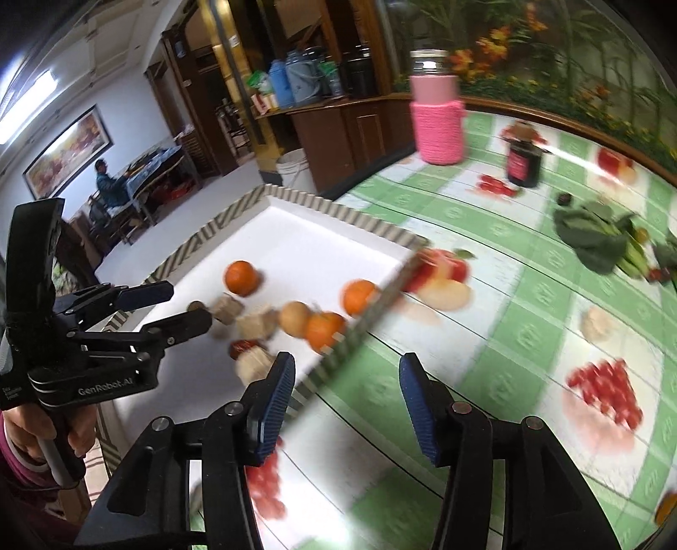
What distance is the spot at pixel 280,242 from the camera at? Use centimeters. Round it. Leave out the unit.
28

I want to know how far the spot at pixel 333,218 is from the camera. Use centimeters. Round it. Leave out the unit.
25

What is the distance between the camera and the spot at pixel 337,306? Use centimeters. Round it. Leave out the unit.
21

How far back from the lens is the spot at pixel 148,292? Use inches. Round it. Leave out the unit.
7

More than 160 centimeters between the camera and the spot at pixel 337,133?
nope

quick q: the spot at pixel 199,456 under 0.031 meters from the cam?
nope

